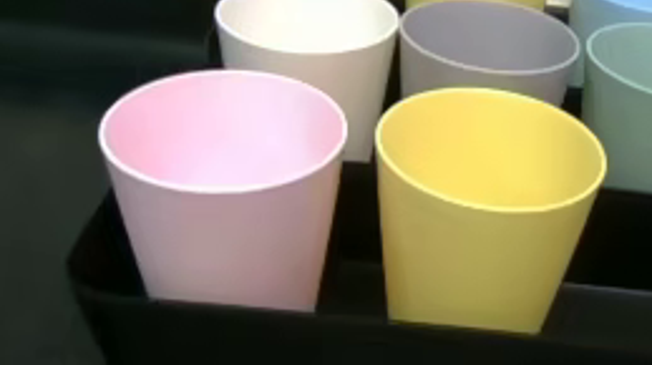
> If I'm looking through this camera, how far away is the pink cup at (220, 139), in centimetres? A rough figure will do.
29 cm
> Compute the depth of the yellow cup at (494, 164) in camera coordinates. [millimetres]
304 mm
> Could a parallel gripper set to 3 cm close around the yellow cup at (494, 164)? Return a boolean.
false
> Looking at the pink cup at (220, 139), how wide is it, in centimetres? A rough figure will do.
7 cm
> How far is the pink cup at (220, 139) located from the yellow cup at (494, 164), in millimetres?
100 mm
